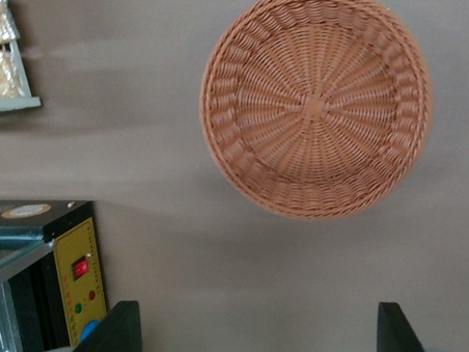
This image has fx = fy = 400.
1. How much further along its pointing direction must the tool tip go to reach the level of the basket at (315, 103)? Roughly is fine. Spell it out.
forty-one centimetres
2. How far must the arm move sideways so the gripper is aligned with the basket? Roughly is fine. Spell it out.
five centimetres to the right
